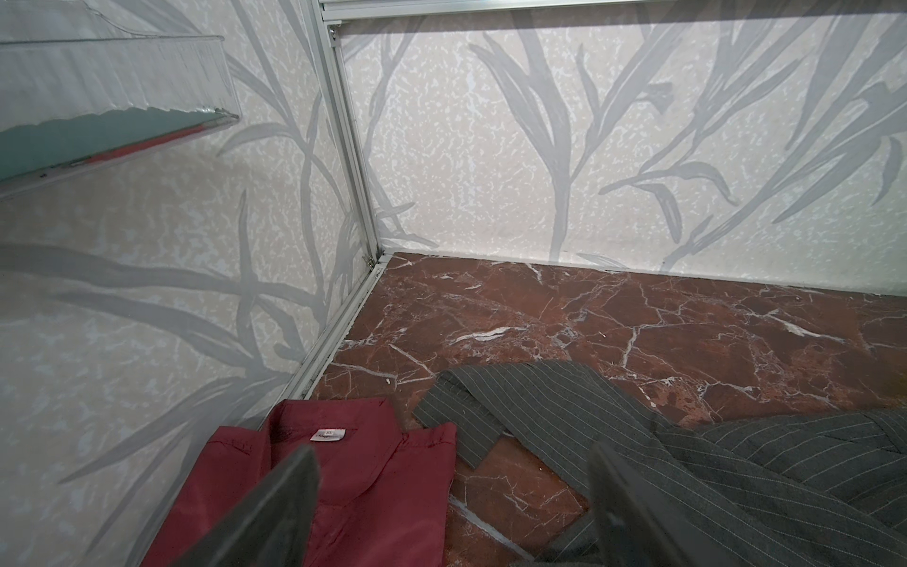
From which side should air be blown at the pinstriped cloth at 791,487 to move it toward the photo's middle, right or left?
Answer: right
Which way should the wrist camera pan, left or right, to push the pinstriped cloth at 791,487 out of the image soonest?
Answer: left
